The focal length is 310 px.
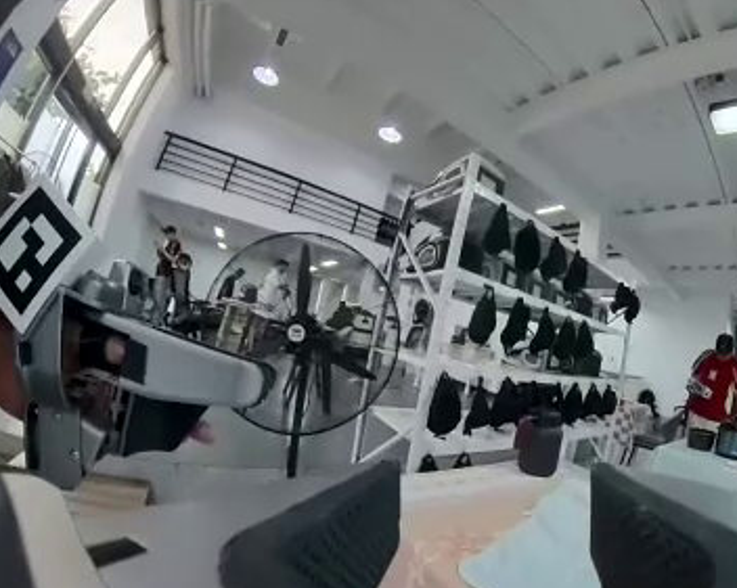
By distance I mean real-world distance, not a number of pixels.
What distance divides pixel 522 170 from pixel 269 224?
6.003 meters

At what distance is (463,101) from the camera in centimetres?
195.6

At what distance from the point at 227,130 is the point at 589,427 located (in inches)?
317.31

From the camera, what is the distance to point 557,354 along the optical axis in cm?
161.2

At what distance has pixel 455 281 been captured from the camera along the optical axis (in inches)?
53.76

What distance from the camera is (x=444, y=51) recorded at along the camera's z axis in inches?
71.38

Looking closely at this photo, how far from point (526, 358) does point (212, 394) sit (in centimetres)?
210.9

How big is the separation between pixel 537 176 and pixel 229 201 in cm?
642.7

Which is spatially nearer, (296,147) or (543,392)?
(543,392)

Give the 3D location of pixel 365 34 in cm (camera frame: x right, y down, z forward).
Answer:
(-14.2, -163.3, 176.3)

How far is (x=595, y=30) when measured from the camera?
3.751ft

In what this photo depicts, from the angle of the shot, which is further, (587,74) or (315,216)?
(315,216)

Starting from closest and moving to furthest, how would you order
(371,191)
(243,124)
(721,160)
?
(721,160), (243,124), (371,191)

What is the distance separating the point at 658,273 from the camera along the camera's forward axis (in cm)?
335.7

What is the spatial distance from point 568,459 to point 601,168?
9.532 ft

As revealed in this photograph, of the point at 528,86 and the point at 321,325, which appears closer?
the point at 321,325

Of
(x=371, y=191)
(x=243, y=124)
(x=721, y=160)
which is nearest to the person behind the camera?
(x=721, y=160)

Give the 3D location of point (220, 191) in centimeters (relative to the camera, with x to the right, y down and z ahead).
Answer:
(-323.2, -214.3, 686.6)

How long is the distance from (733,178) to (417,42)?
9.256 feet

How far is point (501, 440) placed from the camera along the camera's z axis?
1.424 metres

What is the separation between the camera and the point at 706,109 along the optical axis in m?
1.085

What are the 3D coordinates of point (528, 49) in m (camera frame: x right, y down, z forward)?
(0.851, -1.562, 1.503)

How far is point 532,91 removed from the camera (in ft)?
5.946
